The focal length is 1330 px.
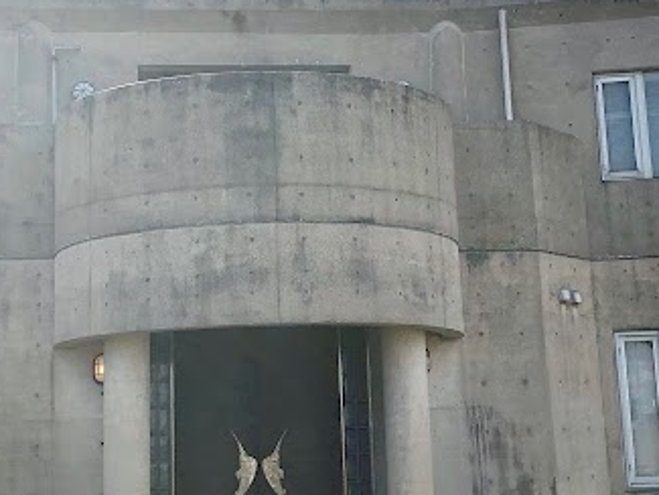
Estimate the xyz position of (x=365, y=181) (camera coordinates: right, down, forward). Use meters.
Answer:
(0.40, -0.73, 14.55)

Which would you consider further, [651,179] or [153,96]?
[651,179]

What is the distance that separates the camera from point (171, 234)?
46.3 ft

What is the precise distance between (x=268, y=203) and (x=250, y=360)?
2.93 metres

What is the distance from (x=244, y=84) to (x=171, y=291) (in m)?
2.41

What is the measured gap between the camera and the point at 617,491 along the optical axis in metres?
16.6

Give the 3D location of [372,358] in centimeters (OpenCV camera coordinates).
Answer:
(51, 133, 1619)

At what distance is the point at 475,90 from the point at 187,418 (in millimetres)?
5771

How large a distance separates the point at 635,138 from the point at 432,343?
429cm

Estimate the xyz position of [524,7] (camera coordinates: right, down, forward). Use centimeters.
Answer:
(261, -323, 1770)

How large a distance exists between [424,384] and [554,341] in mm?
1959

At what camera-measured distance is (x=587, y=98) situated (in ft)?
57.7

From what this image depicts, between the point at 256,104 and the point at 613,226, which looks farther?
the point at 613,226

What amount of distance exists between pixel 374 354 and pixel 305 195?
276 centimetres

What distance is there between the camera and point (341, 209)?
14.3 metres

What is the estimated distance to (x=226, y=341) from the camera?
16367 millimetres

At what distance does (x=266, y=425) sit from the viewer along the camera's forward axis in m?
16.2

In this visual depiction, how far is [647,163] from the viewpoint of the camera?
57.3 feet

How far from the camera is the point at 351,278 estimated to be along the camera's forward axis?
14219 mm

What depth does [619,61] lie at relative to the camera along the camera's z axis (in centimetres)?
1761

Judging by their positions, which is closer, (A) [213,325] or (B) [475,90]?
(A) [213,325]
